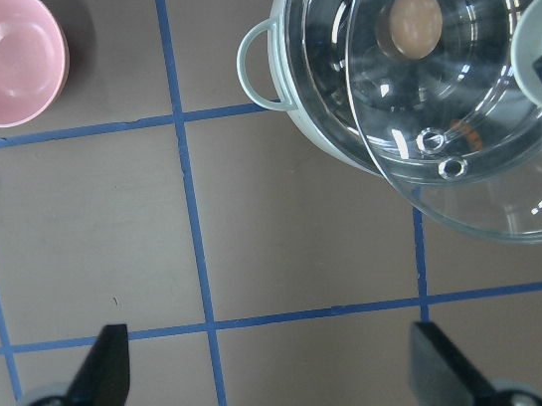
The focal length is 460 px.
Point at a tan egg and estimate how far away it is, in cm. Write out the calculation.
Position in the image: (414, 13)
Opposite edges: (389, 23), (442, 23)
Apparent size = 442 − 389 = 53 px
Actual size ≈ 4.3 cm
Depth = focal length × actual size / apparent size = 460 × 4.3 / 53 = 37.3 cm
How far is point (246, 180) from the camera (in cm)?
49.1
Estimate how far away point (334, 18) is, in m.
0.41
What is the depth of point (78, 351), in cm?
53.0
